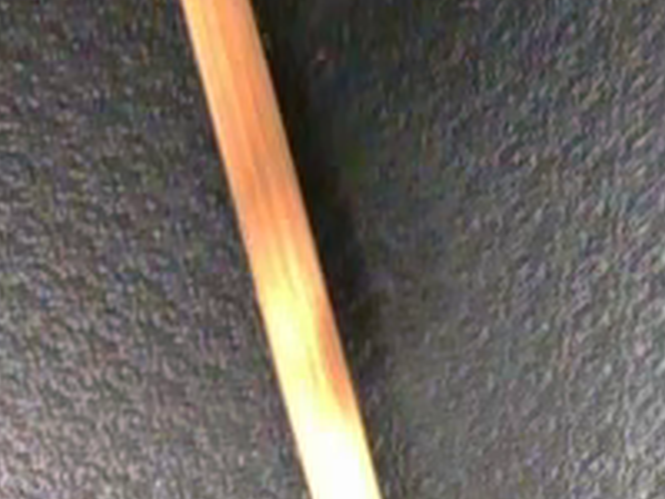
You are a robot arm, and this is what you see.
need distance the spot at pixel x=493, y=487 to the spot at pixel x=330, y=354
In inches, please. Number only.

1.1

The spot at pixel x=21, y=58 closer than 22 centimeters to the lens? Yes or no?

yes

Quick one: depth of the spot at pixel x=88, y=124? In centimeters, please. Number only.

11.4

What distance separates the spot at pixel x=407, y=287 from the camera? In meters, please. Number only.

0.120

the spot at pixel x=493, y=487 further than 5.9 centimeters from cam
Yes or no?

yes

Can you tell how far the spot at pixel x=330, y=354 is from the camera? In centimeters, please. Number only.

12.0

